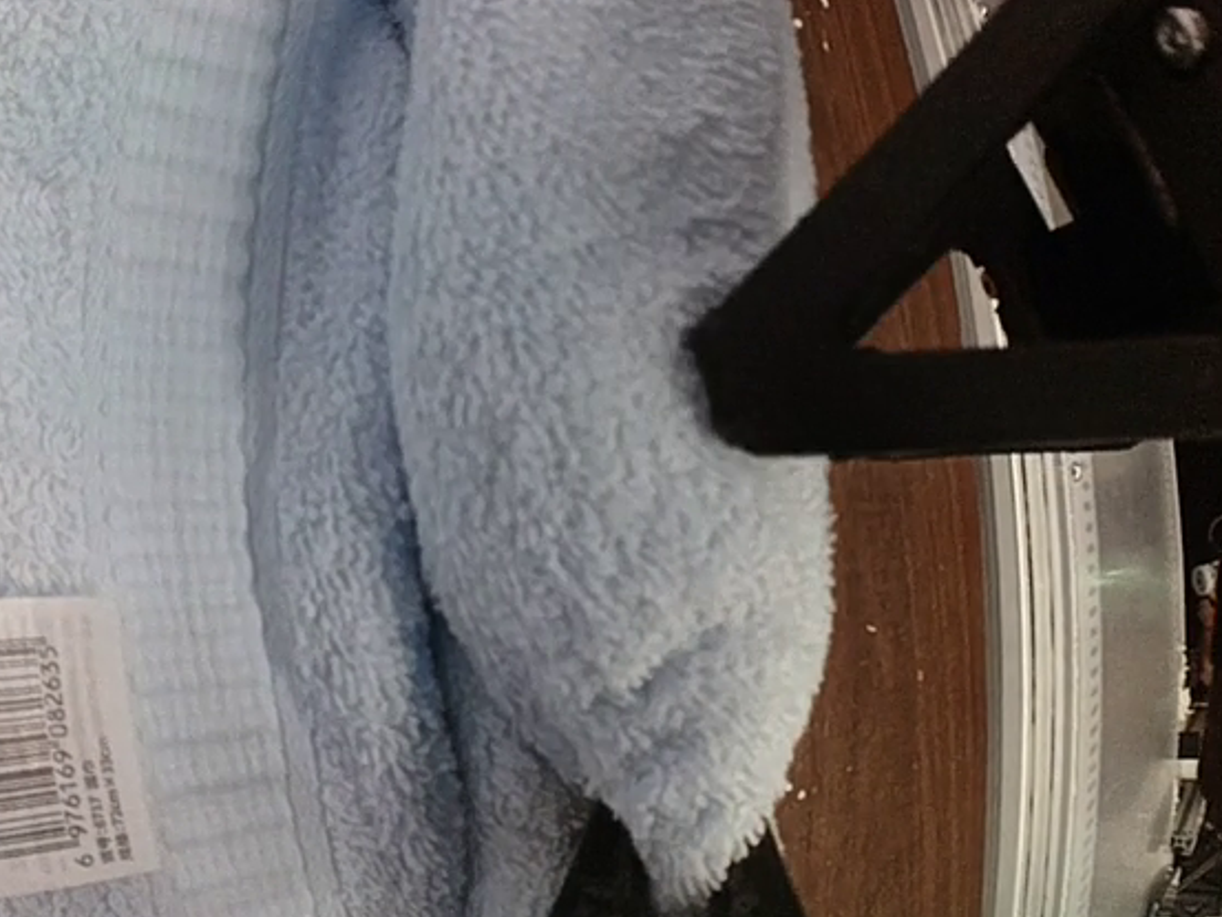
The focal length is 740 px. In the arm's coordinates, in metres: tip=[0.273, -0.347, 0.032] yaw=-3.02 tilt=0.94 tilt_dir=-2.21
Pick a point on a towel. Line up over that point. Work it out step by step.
Towel: at (350, 206)
Going straight down, the gripper lands at: (582, 785)
Offset right in the image ~ -0.048 m
Offset up in the image ~ 0.076 m
Image right, in the arm's axes = (cos(yaw), sin(yaw)) = (cos(-3.02), sin(-3.02)) = (-0.993, -0.121)
Image up, in the arm's axes = (-sin(yaw), cos(yaw)) = (0.121, -0.993)
Move = offset right * image right + offset up * image up = -0.048 * (-0.993, -0.121) + 0.076 * (0.121, -0.993) = (0.057, -0.070) m
Target = tip + move = (0.273, -0.347) + (0.057, -0.070) = (0.330, -0.417) m
Distance to move = sqrt(0.057**2 + (-0.070)**2) = 0.090 m
Lined up before moving (within 0.02 m)? 0.090 >= 0.02, so no
